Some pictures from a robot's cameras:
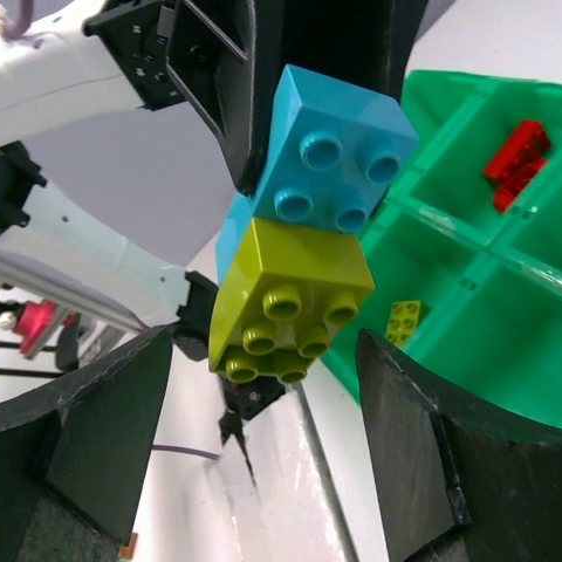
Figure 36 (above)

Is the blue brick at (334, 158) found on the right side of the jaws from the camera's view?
Yes.
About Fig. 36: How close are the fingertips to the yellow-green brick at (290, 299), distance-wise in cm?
4.4 cm, roughly.
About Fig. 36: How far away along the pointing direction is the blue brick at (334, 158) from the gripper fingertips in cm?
I'd say 0.6 cm.
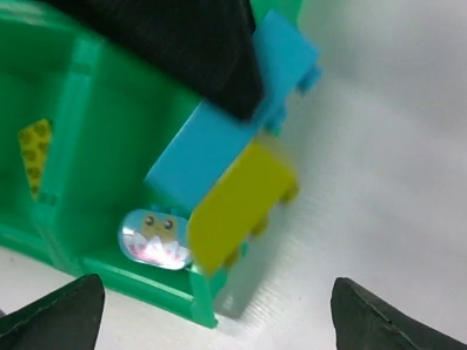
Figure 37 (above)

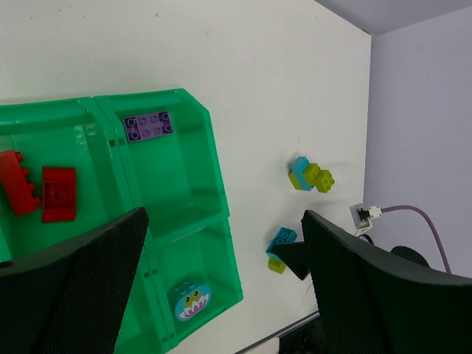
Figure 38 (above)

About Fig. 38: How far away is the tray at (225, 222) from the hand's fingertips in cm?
Looks like 24.7 cm.
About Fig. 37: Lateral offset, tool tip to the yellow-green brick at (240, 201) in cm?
Just about 0.8 cm to the right.
